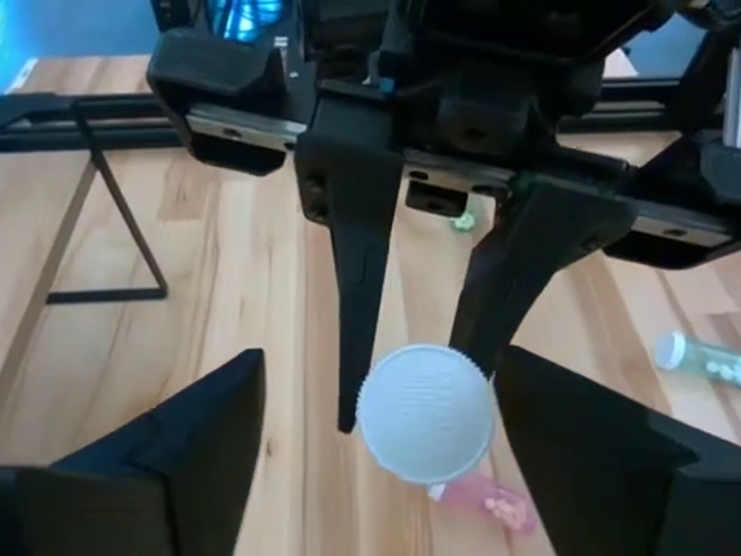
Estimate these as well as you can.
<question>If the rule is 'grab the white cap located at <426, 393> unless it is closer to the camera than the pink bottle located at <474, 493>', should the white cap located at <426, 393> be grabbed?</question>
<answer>No.</answer>
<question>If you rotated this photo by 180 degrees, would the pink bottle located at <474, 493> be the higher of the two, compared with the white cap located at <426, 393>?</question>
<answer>Yes.</answer>
